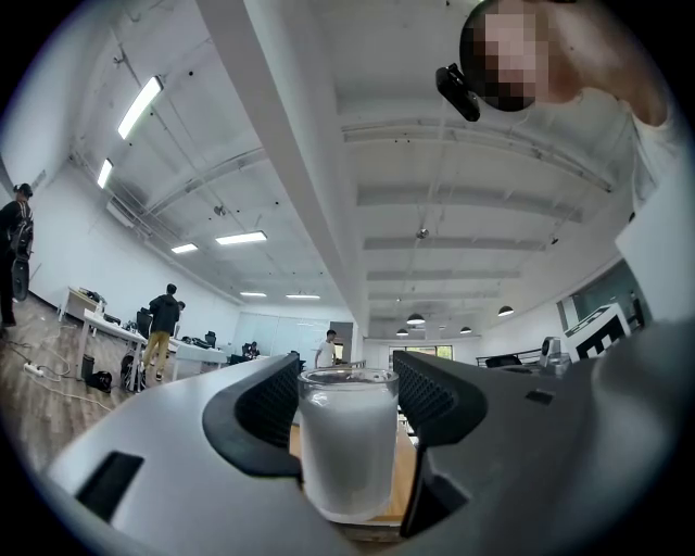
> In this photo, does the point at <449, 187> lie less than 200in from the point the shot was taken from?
yes
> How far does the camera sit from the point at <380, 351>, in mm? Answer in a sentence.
The camera is separated from the point at <380, 351> by 7755mm.
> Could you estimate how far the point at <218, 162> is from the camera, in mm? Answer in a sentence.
Looking through the camera, the point at <218, 162> is about 1929mm away.
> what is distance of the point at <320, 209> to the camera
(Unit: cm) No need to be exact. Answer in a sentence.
Seen from the camera, the point at <320, 209> lies at a depth of 124cm.
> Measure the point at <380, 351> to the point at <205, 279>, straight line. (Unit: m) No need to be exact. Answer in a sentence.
The direct distance between the point at <380, 351> and the point at <205, 279> works out to 8.28m.
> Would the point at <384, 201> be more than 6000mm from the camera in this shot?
no
